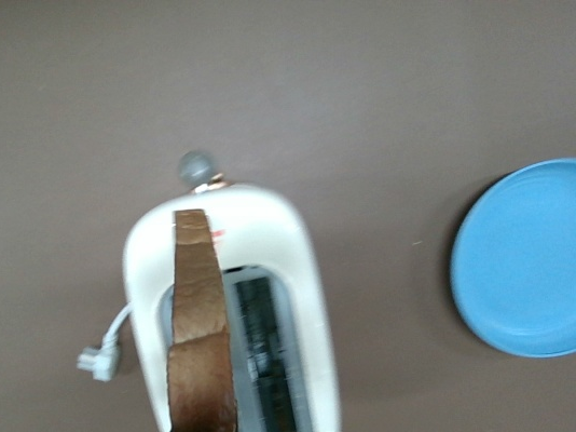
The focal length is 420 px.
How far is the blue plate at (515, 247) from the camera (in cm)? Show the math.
Physical span ≈ 18.3 cm
Edges: (513, 173), (513, 353)
Span in pixels = 353 − 173 = 180 px
Distance = focal length × physical span / span in pixels = 420 × 18.3 / 180 = 42.7 cm
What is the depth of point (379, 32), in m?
0.395
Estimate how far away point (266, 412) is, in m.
0.299
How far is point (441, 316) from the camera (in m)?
0.441
